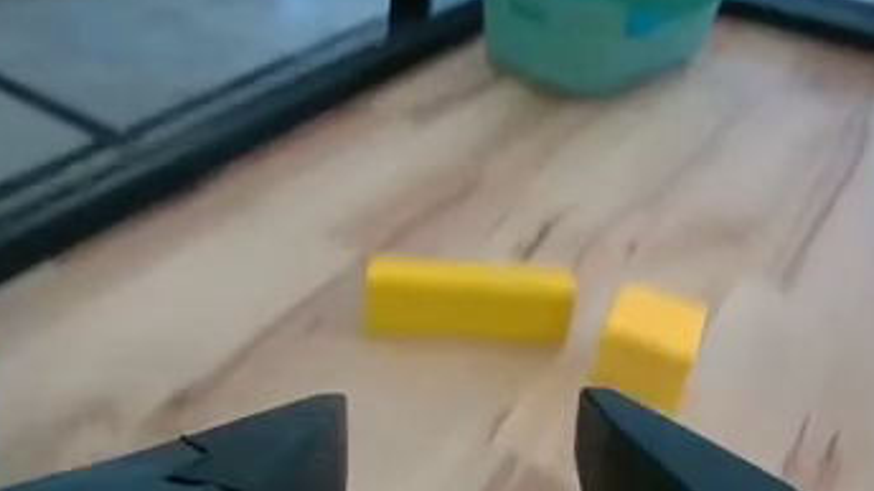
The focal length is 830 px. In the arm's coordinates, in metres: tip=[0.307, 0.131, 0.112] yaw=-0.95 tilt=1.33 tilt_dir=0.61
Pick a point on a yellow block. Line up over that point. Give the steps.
Yellow block: at (430, 298)
Where the gripper would land: below the picture
Offset right in the picture ≈ 0.011 m
Offset up in the picture ≈ 0.164 m
Picture right, in the arm's axes = (cos(yaw), sin(yaw)) = (cos(-0.95), sin(-0.95)) = (0.582, -0.813)
Picture up, in the arm's axes = (-sin(yaw), cos(yaw)) = (0.813, 0.582)
Move = offset right × picture right + offset up × picture up = 0.011 × (0.582, -0.813) + 0.164 × (0.813, 0.582) = (0.140, 0.087) m
New position = tip + move = (0.307, 0.131) + (0.140, 0.087) = (0.447, 0.218) m
Length of the move = √(0.140² + 0.087²) = 0.165 m
Lined up already (within 0.02 m)? 0.165 ≥ 0.02, so no
